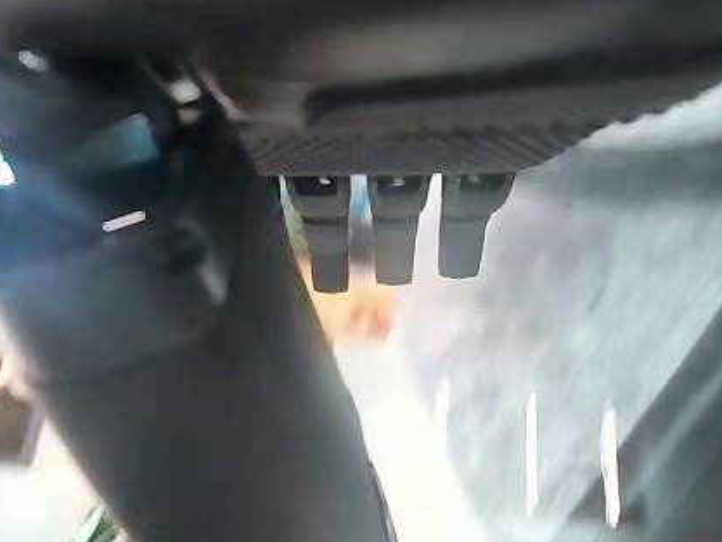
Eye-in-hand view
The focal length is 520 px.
<question>Less than 34 millimetres between the lens and the surface at column 220, row 335?</question>
<answer>No.</answer>
<question>Tell me the distance from the viewpoint to the surface at column 246, row 232. A rough figure will do. Spell it out.</question>
<answer>Sixty-four millimetres.</answer>
<question>Determine whether the surface at column 118, row 451 is positioned at a distance of less than 30 millimetres from the camera.</question>
<answer>No.</answer>
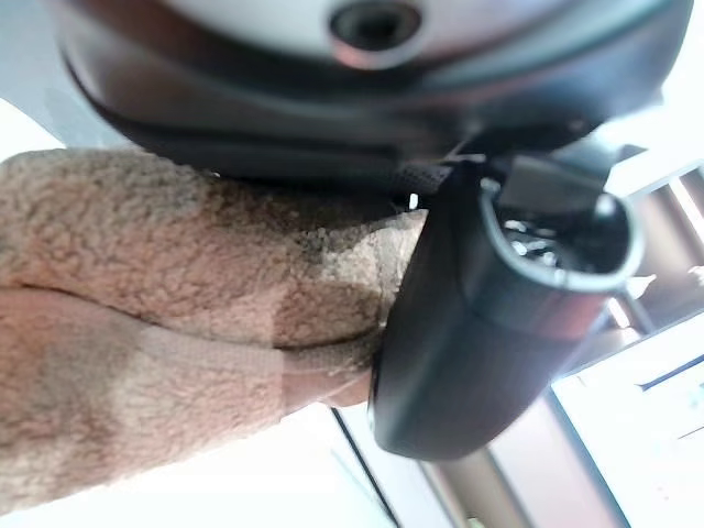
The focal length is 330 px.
<question>Less than 100 millimetres between the lens and the surface at column 459, row 333?</question>
<answer>Yes.</answer>
<question>Tell me the distance from the viewpoint to the surface at column 216, row 424. A rough figure will do. Spell it out.</question>
<answer>Eighty millimetres.</answer>
<question>Determine whether the surface at column 90, row 329 is positioned at a distance of less than 100 millimetres from the camera.</question>
<answer>Yes.</answer>
